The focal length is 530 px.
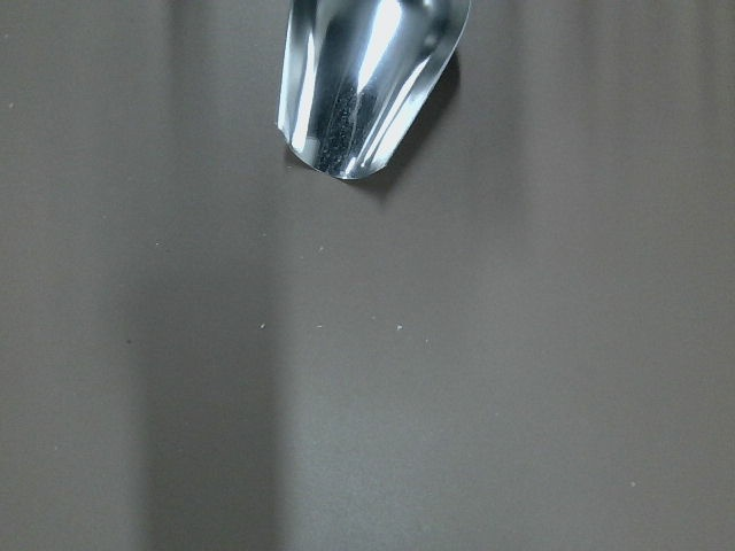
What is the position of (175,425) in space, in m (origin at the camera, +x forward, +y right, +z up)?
(0.330, -0.121, -0.094)

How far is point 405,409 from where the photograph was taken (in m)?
0.33

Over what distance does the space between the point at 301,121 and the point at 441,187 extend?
0.309ft

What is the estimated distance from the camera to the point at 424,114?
0.33m

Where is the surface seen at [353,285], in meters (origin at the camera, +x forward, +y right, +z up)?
(0.331, -0.010, -0.007)

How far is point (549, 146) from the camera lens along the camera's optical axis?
13.02 inches

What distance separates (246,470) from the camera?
13.07 inches

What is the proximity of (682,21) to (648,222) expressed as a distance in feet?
0.42

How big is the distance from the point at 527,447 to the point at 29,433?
0.31 m

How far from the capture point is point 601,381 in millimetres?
335

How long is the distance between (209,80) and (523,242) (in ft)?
0.72

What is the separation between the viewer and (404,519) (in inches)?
13.17

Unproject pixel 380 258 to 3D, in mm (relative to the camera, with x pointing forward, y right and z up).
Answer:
(331, 7, 9)

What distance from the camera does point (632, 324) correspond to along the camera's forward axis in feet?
1.10

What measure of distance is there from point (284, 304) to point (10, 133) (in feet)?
0.65

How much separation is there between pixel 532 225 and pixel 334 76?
0.15 m

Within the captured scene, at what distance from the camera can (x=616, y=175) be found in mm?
332

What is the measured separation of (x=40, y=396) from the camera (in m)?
0.33
